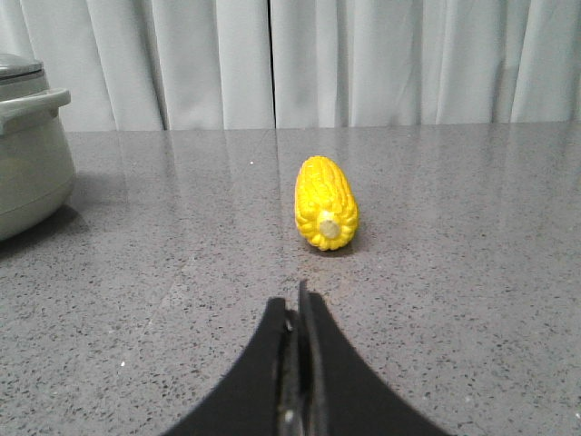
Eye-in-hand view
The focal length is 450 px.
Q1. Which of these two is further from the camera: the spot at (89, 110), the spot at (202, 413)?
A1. spot at (89, 110)

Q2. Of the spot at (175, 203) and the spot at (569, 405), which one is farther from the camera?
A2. spot at (175, 203)

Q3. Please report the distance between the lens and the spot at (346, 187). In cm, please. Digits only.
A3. 37.5

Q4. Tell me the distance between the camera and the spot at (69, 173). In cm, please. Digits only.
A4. 43.8

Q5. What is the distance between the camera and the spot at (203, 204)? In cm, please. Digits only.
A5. 46.2

